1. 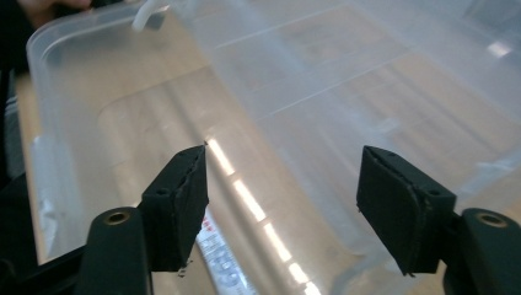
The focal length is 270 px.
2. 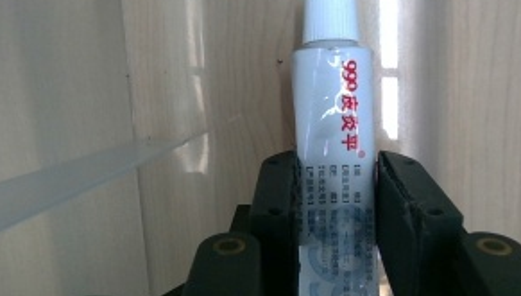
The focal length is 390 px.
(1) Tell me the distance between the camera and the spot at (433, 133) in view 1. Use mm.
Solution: 306 mm
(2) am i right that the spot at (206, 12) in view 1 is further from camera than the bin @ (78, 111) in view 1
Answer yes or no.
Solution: yes
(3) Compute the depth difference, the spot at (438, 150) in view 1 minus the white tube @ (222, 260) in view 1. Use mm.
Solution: 64 mm
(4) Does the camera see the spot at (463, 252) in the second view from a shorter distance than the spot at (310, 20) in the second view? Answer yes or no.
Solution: yes
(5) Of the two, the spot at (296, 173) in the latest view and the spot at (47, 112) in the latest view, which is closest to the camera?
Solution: the spot at (296, 173) in the latest view
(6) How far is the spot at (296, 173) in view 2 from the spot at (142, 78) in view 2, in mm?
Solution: 62 mm
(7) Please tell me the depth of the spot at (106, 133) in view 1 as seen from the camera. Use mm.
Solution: 302 mm
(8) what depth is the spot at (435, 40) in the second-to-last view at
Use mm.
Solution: 405 mm
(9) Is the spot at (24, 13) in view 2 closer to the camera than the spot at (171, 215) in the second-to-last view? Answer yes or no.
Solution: no
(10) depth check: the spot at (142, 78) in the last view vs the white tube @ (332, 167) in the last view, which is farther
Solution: the spot at (142, 78) in the last view
